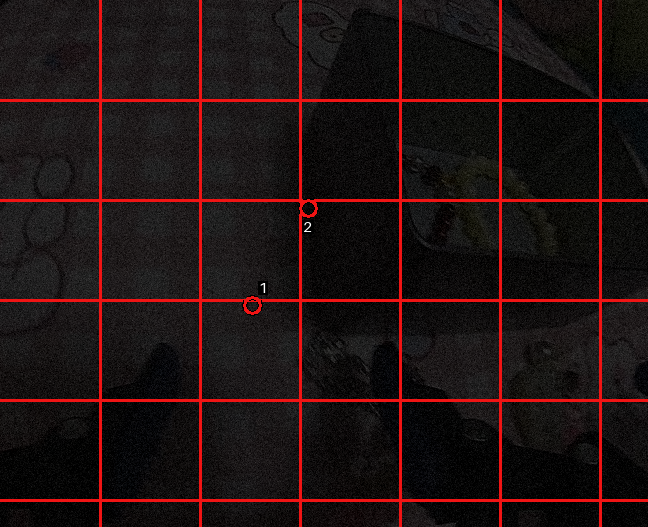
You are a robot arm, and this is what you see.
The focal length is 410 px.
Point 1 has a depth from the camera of 5.5 in.
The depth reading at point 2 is 6.3 in.
